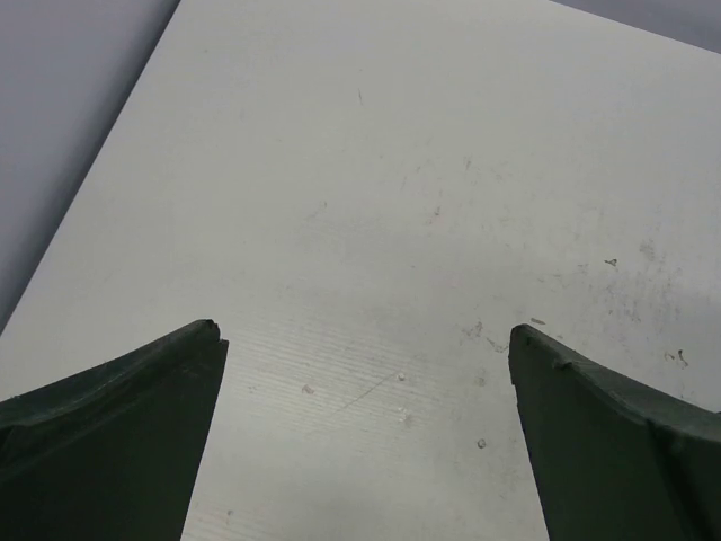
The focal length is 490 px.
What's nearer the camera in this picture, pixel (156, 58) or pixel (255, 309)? Pixel (255, 309).
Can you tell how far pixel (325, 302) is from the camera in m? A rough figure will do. 0.39 meters.
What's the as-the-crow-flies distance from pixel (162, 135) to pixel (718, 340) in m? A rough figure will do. 0.51 meters.
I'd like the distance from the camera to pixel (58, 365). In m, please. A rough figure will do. 0.36 meters.
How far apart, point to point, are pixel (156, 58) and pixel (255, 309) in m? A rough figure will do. 0.26 meters.
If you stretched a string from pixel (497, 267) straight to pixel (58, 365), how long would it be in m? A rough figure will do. 0.35 meters.
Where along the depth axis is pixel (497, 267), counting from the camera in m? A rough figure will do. 0.41 meters.
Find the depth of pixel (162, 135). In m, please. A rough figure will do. 0.43 meters.
